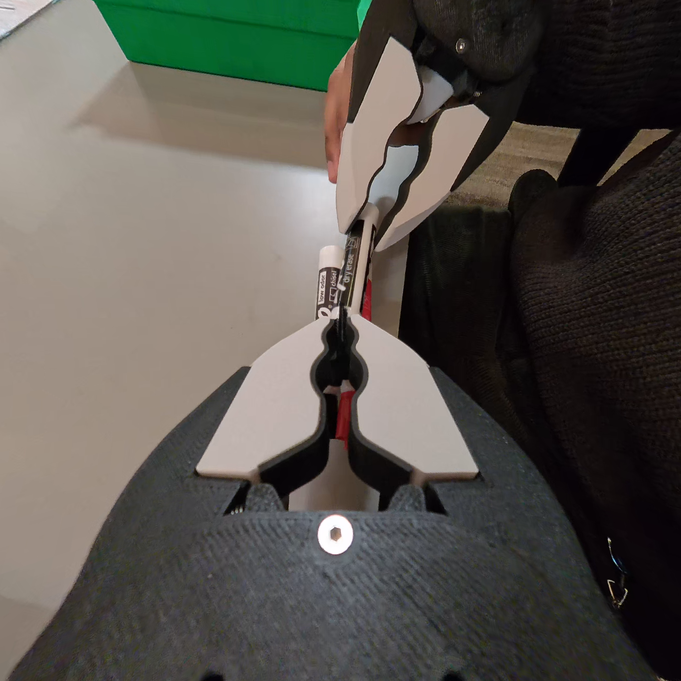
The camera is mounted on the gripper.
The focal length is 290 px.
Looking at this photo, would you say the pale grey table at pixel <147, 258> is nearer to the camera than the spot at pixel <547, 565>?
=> no
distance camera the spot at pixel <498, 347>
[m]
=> It's about 0.267 meters away.
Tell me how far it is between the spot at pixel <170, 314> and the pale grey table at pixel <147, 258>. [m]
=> Close to 0.060 meters.
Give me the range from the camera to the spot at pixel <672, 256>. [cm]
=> 15.9 centimeters or so.
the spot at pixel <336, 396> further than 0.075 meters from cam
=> yes
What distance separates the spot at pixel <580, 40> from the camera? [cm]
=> Around 21.0 centimeters.
